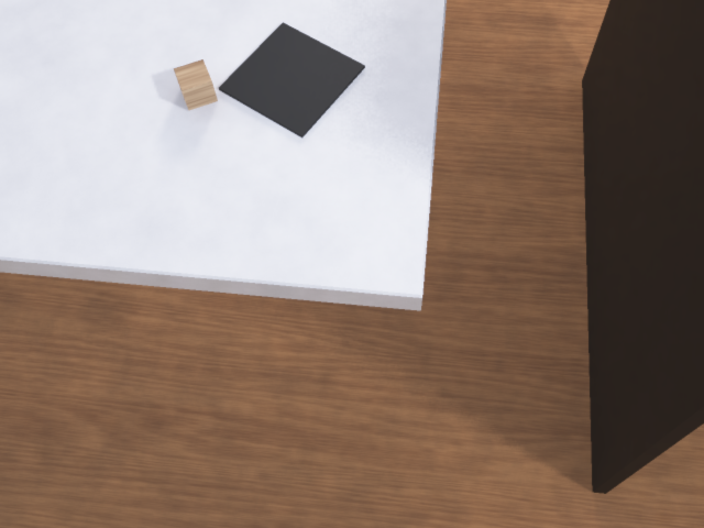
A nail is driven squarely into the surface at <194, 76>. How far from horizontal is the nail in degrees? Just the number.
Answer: 90
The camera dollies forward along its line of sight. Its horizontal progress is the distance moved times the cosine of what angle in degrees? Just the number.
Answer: 63
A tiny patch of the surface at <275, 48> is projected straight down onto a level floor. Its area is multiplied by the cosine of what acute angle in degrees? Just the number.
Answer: 0
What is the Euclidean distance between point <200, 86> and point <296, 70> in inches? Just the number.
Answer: 3.7
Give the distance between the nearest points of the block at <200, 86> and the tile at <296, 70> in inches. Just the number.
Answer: 0.2
